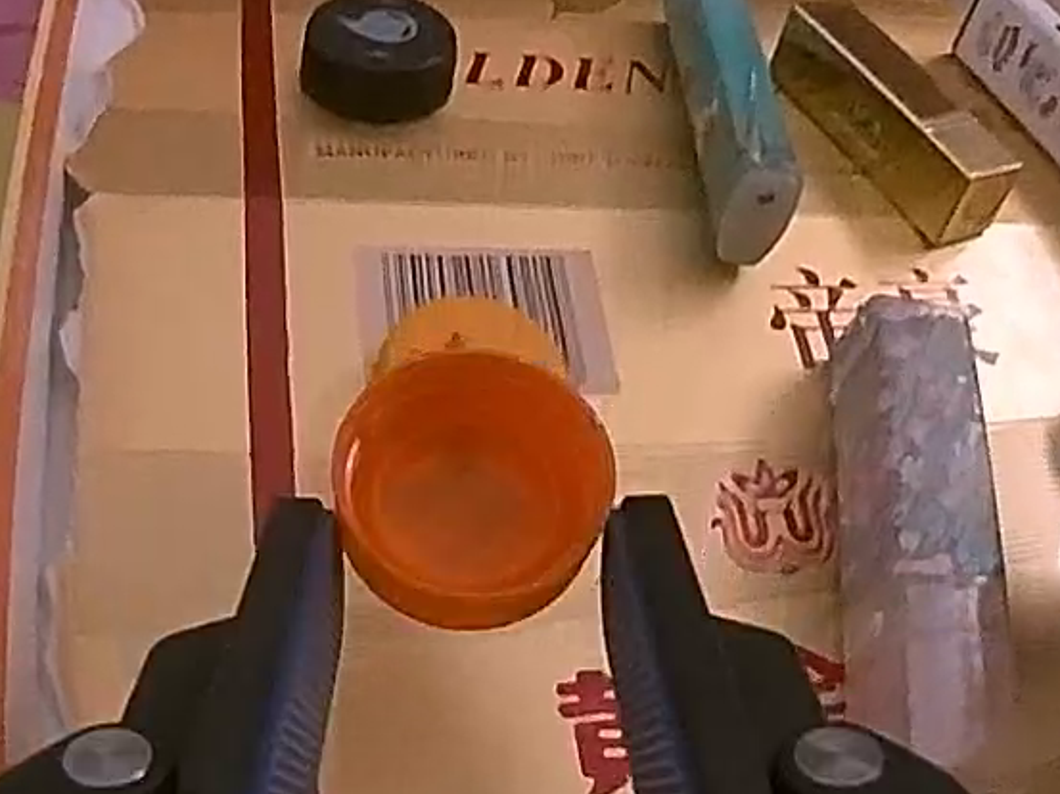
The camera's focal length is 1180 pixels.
Question: Looking at the picture, what's the actual width of the orange cap @ (474, 476) (inches)?
Answer: 1.2 in

Question: How far is the orange cap @ (474, 476) from where the picture was taken (inches)?
Answer: 5.0 in

